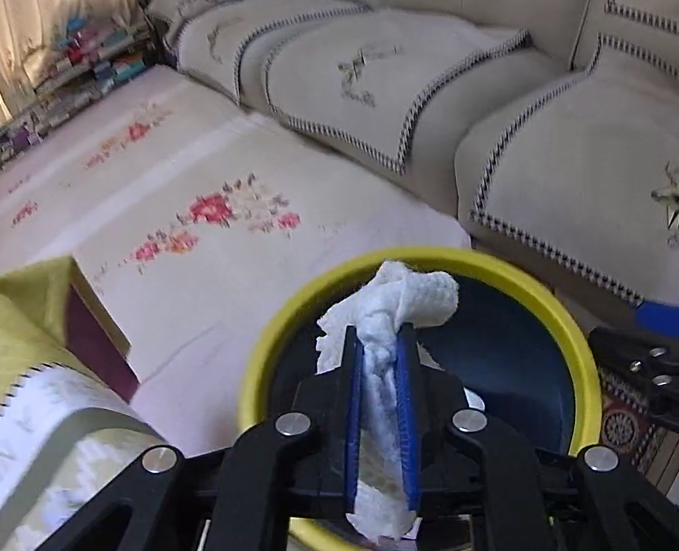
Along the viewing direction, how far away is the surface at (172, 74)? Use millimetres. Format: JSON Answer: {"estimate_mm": 1816}
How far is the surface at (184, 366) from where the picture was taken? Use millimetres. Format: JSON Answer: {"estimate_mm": 832}
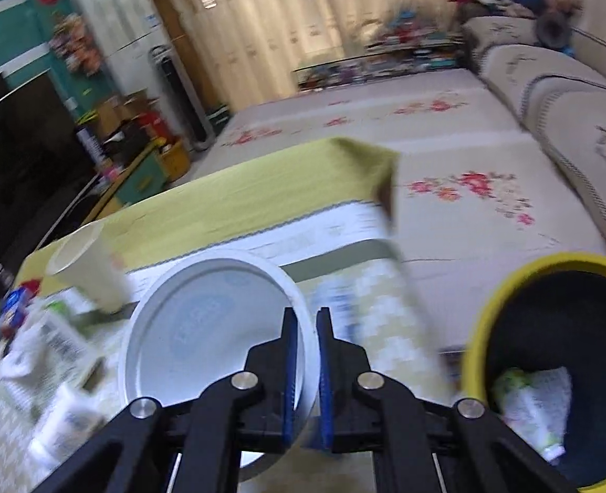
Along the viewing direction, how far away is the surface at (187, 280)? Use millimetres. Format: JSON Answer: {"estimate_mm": 141}
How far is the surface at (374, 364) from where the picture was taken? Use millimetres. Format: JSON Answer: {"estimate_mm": 196}
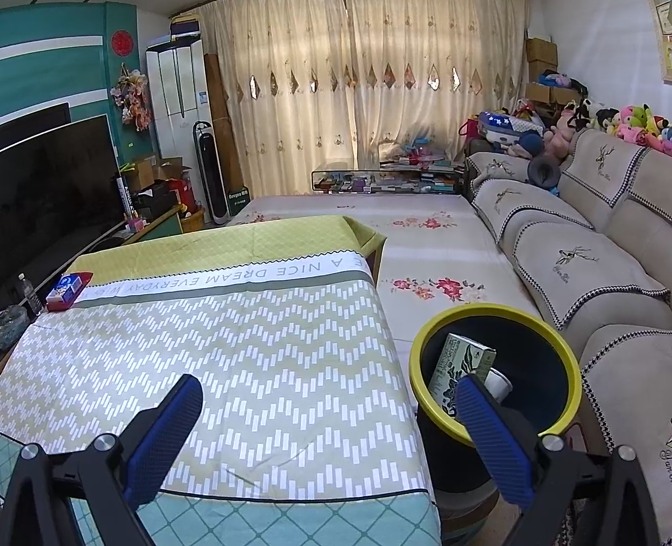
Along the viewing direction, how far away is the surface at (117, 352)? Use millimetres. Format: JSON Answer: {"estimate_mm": 313}
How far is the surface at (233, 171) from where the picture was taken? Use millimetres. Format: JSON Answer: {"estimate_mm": 2798}
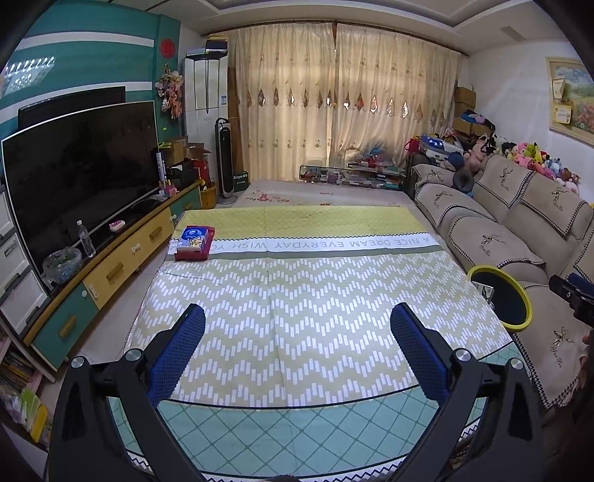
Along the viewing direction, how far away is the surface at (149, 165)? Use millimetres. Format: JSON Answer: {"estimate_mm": 1638}
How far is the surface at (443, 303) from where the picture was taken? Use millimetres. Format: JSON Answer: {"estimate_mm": 320}
